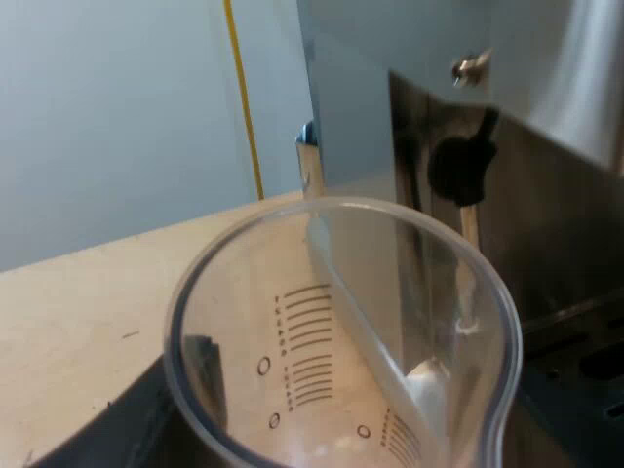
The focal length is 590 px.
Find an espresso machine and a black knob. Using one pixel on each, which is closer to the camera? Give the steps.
Espresso machine: pixel (545, 195), depth ≈ 28.9 cm
Black knob: pixel (464, 166), depth ≈ 24.0 cm
Compare the depths: 24.0 < 28.9
Answer: black knob
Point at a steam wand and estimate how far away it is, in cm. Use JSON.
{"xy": [469, 229], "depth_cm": 25.5}
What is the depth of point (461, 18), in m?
0.18
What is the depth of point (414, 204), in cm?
27.5
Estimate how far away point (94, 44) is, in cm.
89.8
